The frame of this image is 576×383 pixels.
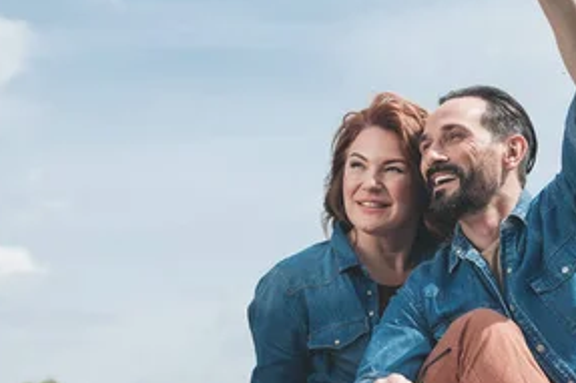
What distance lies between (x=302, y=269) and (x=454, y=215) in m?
1.11

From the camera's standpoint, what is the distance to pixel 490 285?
436cm

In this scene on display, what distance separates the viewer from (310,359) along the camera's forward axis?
17.9 ft

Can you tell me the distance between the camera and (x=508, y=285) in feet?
14.2

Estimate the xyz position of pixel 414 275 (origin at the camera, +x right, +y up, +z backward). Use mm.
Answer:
(475, -316, -4525)

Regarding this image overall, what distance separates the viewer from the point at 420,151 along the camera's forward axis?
4971 mm

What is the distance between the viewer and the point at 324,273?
5363mm

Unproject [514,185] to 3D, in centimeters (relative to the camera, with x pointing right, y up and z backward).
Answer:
(87, 2, -465)

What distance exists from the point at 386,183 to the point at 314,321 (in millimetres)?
726

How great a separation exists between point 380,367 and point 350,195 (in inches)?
48.2

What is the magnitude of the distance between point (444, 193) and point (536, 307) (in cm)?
57

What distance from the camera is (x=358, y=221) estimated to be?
16.8 ft

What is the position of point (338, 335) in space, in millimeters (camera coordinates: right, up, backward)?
(219, -631, -5262)

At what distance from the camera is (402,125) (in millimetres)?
5208

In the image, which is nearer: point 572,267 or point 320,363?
point 572,267

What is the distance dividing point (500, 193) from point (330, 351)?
1.20 meters

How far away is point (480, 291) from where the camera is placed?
14.3 feet

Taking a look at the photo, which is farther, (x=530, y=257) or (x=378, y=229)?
(x=378, y=229)

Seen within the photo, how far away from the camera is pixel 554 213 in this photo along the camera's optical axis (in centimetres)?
437

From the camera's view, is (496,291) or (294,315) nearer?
(496,291)

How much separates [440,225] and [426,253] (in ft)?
1.61
